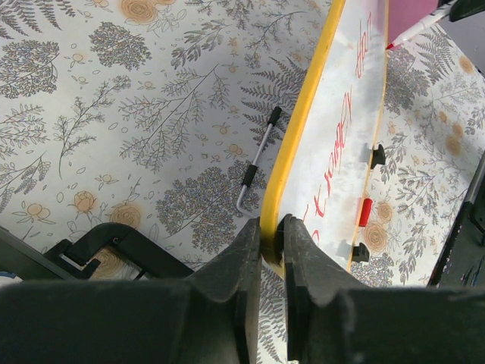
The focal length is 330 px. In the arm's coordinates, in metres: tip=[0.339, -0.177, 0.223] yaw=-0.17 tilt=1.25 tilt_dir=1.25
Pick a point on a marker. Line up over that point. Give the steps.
Marker: pixel (412, 32)
Where the gripper would land: (276, 226)
Error right in the image ≈ 0.136 m
Error up in the image ≈ 0.187 m
Image right, in the arm's axes = (cos(yaw), sin(yaw)) = (cos(-0.17), sin(-0.17)) = (0.986, -0.169)
Image up, in the arm's axes = (-sin(yaw), cos(yaw)) = (0.169, 0.986)
Move = error right * image right + error up * image up = 0.136 * (0.986, -0.169) + 0.187 * (0.169, 0.986) = (0.166, 0.161) m
New position = tip + move = (0.339, -0.177) + (0.166, 0.161) = (0.505, -0.016) m
Distance to move = sqrt(0.166^2 + 0.161^2) = 0.231 m
Lined up already (within 0.02 m)? 0.231 >= 0.02, so no
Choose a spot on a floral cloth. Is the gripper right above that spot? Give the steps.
Floral cloth: pixel (122, 92)
Where the gripper would land: (276, 226)
Error right in the image ≈ -0.092 m
Error up in the image ≈ 0.178 m
Image right, in the arm's axes = (cos(yaw), sin(yaw)) = (cos(-0.17), sin(-0.17)) = (0.986, -0.169)
Image up, in the arm's axes = (-sin(yaw), cos(yaw)) = (0.169, 0.986)
Move = error right * image right + error up * image up = -0.092 * (0.986, -0.169) + 0.178 * (0.169, 0.986) = (-0.061, 0.191) m
New position = tip + move = (0.339, -0.177) + (-0.061, 0.191) = (0.278, 0.014) m
Distance to move = sqrt((-0.061)^2 + 0.191^2) = 0.201 m
Lined up (within 0.02 m)? 0.201 >= 0.02, so no
